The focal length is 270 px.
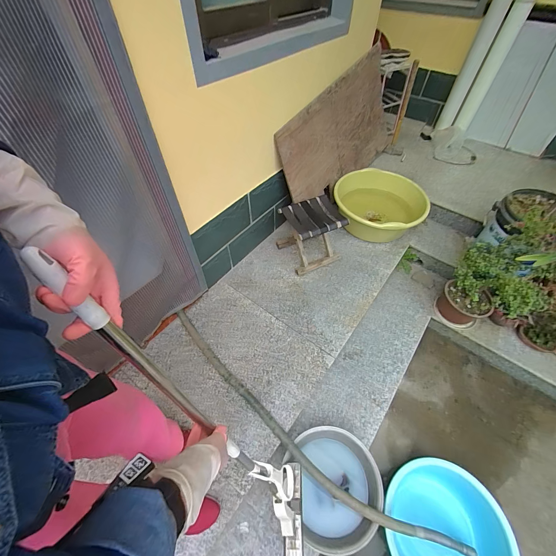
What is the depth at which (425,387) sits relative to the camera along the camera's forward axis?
1.436 m

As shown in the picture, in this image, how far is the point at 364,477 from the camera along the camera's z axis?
3.412ft

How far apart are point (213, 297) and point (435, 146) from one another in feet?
6.639

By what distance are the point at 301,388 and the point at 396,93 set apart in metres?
2.359

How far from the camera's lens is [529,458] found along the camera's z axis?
4.106 feet

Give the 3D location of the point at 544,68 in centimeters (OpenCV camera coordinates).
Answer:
(175.9, -138.1, 177.5)

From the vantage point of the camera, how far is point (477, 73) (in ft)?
6.611

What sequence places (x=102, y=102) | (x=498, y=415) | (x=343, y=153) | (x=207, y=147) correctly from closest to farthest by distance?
(x=102, y=102)
(x=207, y=147)
(x=498, y=415)
(x=343, y=153)

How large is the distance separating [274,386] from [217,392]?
0.247 m

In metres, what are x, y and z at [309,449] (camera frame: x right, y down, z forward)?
(0.127, 0.694, 1.092)

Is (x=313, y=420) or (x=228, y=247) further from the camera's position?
(x=228, y=247)

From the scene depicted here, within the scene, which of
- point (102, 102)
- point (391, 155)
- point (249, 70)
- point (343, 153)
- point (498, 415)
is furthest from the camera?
point (391, 155)

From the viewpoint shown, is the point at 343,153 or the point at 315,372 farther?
the point at 343,153

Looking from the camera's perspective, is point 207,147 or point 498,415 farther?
point 498,415

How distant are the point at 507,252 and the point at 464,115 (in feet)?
5.084

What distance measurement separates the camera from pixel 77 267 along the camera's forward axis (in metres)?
0.297

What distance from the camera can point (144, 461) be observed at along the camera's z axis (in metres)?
0.371

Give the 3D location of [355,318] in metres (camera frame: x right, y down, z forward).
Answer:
(0.403, 0.211, 1.394)

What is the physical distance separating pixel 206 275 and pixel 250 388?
0.599 meters

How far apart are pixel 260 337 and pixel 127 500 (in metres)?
1.017

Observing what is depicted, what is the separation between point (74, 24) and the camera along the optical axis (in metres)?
0.617

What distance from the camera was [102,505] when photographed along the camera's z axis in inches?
11.89

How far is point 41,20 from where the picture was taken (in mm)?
620
